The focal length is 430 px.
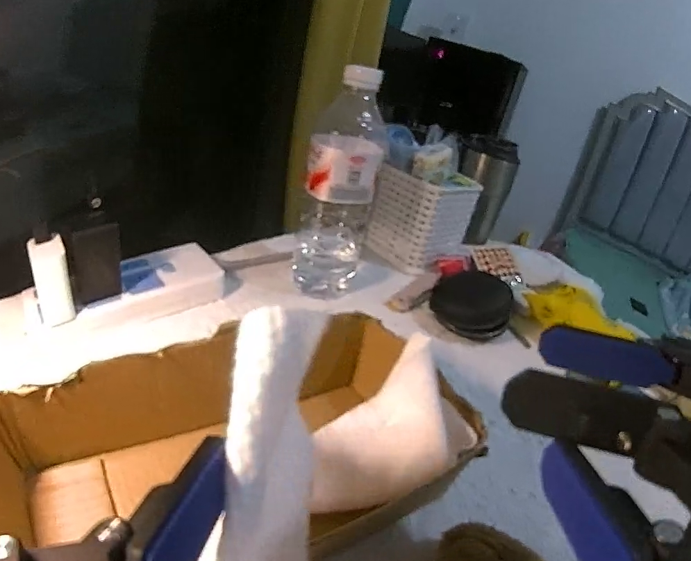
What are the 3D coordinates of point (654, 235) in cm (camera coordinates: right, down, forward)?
(155.1, -28.2, 174.6)

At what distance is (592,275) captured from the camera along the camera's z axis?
1.46 meters

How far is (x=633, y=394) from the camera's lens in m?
0.10

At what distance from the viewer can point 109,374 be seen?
0.20m

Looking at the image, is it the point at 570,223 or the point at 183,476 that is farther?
the point at 570,223

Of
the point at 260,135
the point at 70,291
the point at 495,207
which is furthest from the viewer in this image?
the point at 260,135

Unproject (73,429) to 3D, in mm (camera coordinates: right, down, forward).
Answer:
(-159, 79, 199)

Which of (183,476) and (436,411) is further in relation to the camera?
(436,411)

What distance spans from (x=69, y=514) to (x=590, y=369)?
10.86 inches

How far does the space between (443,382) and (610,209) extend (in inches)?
80.52

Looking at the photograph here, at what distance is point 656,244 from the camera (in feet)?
5.76

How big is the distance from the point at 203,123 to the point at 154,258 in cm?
60.0

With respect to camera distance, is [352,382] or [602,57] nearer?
[352,382]

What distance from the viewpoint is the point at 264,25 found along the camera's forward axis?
34.05 inches

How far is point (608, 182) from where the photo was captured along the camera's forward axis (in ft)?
5.80

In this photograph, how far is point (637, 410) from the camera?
0.09 m

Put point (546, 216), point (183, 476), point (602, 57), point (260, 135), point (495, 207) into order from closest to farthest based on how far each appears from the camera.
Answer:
point (183, 476) < point (495, 207) < point (260, 135) < point (602, 57) < point (546, 216)

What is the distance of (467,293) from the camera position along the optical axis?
1.352 feet

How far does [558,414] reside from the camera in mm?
105

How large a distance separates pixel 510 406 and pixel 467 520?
0.17 meters

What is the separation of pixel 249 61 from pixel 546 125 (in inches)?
60.71

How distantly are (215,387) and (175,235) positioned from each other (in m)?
0.77

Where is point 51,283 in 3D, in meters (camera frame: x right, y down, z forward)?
(-0.218, -0.005, 0.261)
